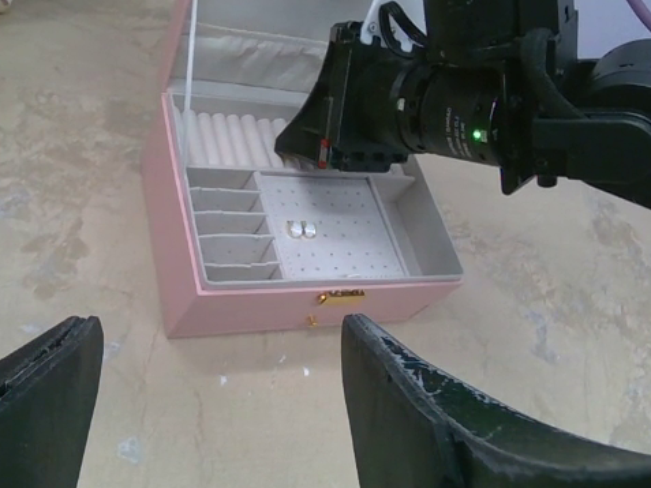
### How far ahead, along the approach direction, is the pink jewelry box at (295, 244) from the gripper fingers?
Roughly 20.1 centimeters.

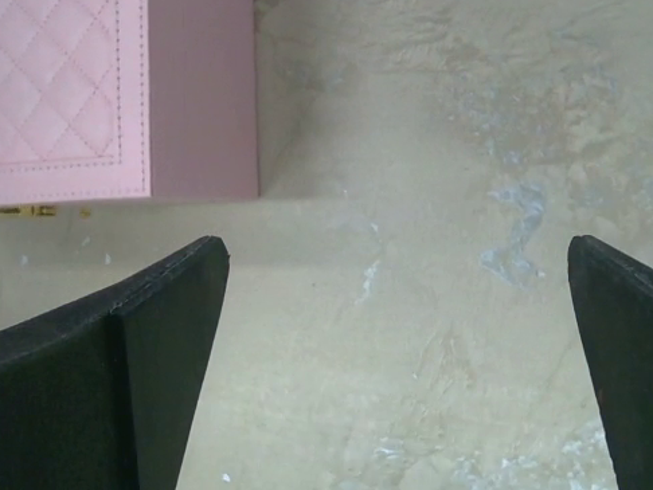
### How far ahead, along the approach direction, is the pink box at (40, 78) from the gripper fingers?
Roughly 13.9 centimeters.

